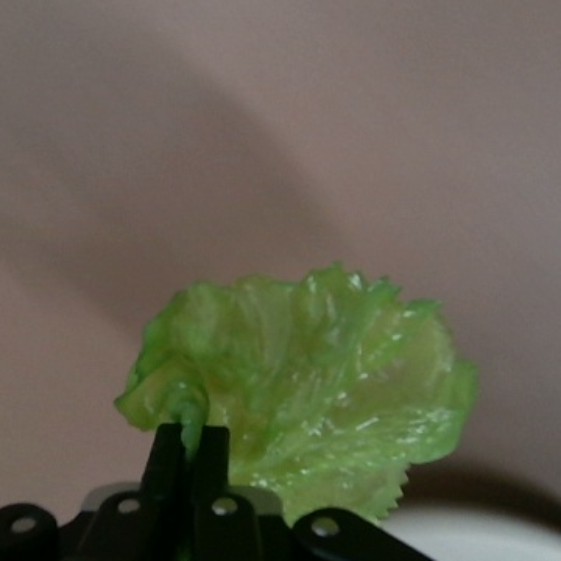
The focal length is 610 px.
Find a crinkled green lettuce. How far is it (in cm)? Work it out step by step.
Position in the image: (340, 387)
Edge pixels: (175, 296), (438, 457)
Span in pixels = √((438 − 175)² + (457 − 296)²) = 308 px
Real span ≈ 8.9 cm
Distance from the camera = focal length × real span ÷ span in pixels = 610 × 8.9 ÷ 308 = 17.6 cm
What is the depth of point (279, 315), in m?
0.170
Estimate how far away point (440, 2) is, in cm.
23.6
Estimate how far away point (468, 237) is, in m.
0.258
